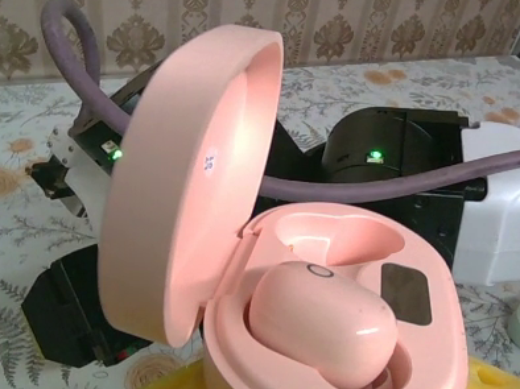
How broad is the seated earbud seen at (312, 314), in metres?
0.013 metres
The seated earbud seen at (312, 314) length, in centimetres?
2.0 centimetres
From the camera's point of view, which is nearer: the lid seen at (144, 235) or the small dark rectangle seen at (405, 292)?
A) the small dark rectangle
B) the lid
B
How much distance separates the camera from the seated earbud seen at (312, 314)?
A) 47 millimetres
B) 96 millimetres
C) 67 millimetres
C
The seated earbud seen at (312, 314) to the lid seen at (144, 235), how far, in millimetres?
23 millimetres
